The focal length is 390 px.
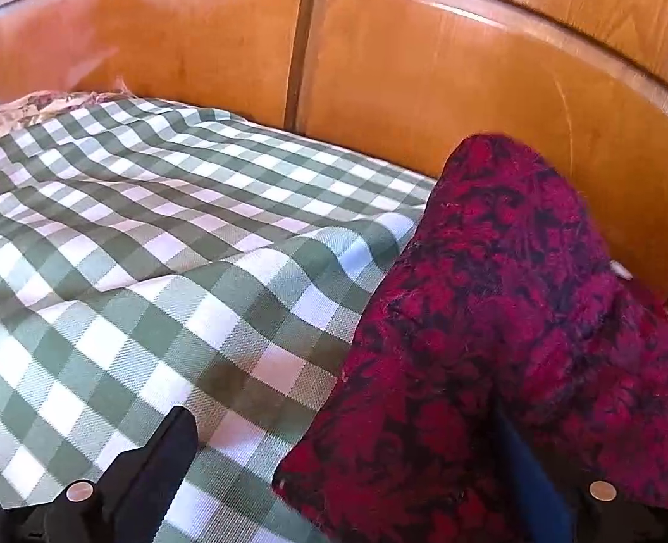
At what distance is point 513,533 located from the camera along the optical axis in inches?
3.10

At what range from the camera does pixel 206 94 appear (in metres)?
0.358

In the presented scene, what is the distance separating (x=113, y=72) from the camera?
37.8 cm

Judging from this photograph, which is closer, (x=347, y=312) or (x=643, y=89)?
(x=347, y=312)

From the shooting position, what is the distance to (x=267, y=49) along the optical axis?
31.3 cm

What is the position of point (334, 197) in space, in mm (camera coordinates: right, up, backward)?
(0, 47, -246)

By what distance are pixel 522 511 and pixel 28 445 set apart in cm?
15.6

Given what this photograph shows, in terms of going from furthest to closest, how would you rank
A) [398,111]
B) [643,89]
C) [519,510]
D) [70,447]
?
[398,111] > [643,89] > [70,447] > [519,510]

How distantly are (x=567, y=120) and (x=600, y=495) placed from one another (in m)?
0.284

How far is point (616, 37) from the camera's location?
0.632ft

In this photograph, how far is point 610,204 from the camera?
0.897 feet

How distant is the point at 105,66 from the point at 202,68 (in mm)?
159

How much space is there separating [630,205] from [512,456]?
292mm

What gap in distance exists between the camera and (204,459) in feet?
0.364

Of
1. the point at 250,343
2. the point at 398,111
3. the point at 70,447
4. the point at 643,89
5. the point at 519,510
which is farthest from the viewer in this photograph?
the point at 398,111

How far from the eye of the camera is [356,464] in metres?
0.090

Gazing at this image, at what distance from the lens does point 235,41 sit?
317 mm

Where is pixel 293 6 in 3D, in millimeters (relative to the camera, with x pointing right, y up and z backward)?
(-35, 227, -279)

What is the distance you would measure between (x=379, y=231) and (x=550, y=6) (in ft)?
0.719

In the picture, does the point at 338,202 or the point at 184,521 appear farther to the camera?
the point at 338,202

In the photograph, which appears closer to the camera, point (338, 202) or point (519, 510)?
point (519, 510)

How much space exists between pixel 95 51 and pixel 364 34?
0.347 meters

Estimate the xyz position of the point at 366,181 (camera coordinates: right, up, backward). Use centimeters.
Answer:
(2.2, 6.3, -26.9)
